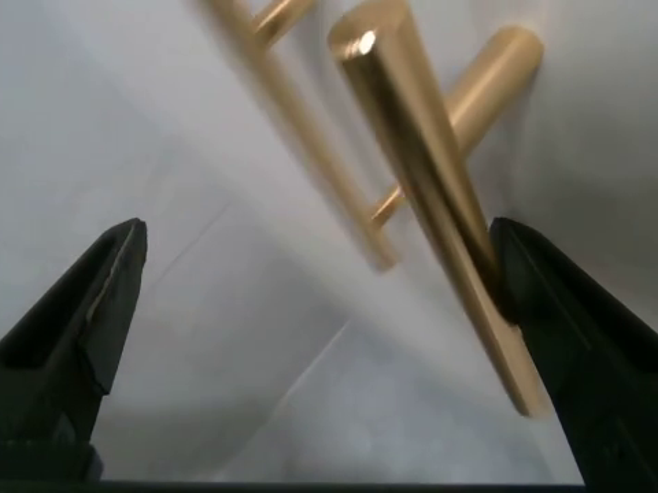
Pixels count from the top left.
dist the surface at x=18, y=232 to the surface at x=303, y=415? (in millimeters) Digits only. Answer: 564
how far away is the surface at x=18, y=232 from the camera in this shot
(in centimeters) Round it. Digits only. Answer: 47
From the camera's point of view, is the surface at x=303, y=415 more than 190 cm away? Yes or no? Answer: no
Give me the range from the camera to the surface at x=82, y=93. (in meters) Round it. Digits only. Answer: 0.45
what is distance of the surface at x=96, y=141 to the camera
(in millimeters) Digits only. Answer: 480
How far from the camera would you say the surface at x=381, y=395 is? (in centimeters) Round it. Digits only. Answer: 78
